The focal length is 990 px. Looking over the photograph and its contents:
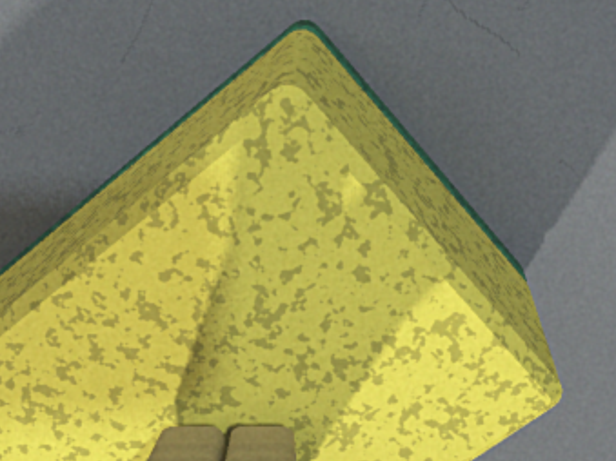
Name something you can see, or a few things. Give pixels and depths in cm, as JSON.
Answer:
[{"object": "sponge", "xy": [217, 323], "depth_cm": 13.2}]

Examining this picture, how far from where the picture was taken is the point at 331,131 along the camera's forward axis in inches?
4.81

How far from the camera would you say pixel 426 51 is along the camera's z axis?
0.514 ft

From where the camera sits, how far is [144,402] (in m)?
0.14

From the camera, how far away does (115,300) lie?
132mm

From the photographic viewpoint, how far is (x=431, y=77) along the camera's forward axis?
6.23 inches
